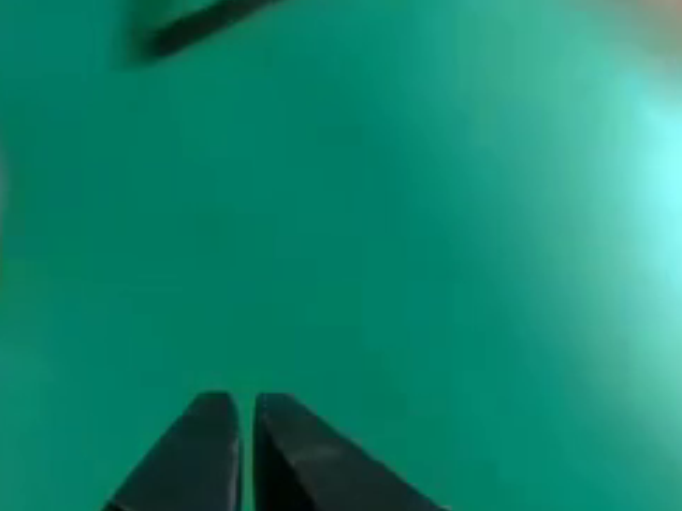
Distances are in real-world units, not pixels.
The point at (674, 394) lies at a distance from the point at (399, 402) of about 10 cm.
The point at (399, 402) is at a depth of 29 cm.
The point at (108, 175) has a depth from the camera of 30 cm.
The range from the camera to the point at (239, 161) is 32 cm.
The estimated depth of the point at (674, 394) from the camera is 34 cm.
